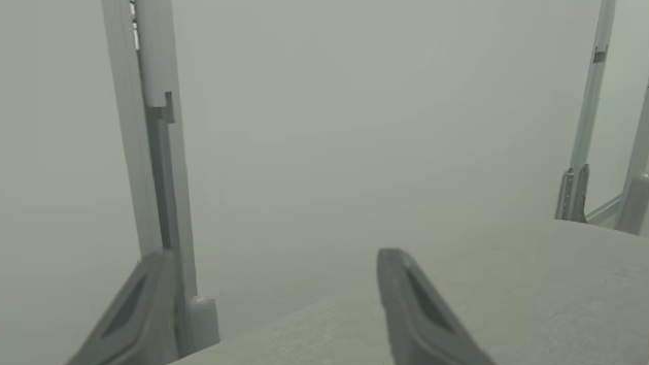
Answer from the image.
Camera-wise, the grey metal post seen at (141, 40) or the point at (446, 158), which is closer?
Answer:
The grey metal post seen at (141, 40).
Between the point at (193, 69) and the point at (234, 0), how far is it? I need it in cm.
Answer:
9.1 cm.
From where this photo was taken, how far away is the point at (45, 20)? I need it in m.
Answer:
0.458 m.
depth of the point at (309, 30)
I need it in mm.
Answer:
660 mm.
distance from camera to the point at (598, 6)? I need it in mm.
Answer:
1111 mm.
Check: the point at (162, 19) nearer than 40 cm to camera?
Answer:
No.
